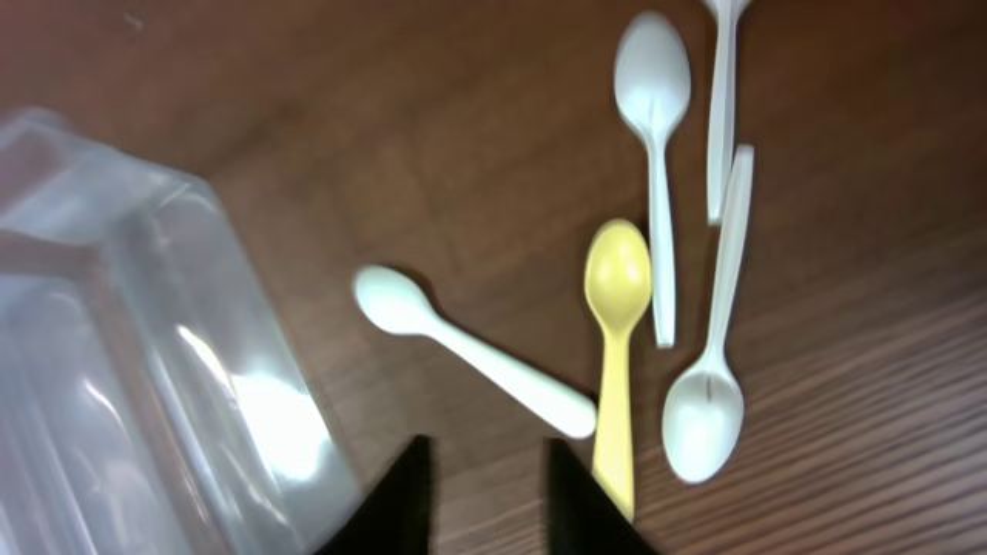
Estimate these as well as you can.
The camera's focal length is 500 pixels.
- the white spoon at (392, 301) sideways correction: Left by 57 mm
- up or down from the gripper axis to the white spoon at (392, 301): Down
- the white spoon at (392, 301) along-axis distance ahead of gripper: 184 mm
